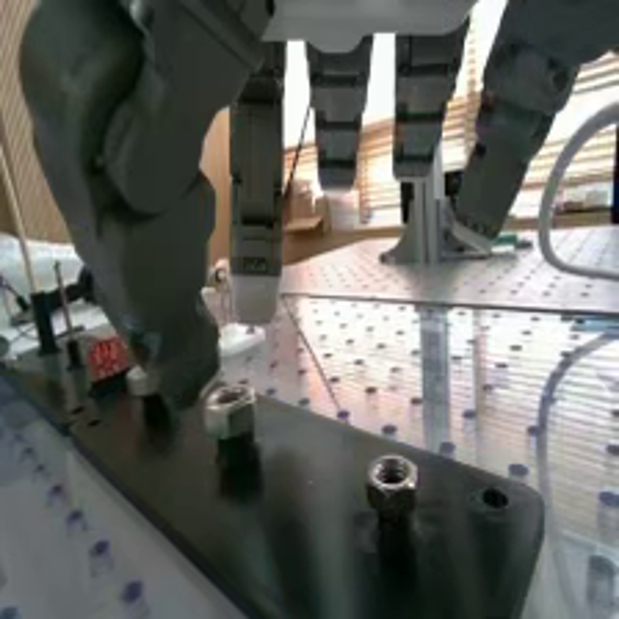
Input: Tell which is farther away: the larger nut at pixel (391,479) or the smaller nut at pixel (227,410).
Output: The smaller nut
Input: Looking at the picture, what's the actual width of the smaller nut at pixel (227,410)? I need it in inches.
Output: 0.7 in
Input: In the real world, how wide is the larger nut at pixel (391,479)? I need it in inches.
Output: 0.5 in
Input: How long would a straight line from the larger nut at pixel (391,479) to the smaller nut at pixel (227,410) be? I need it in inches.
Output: 2.4 in
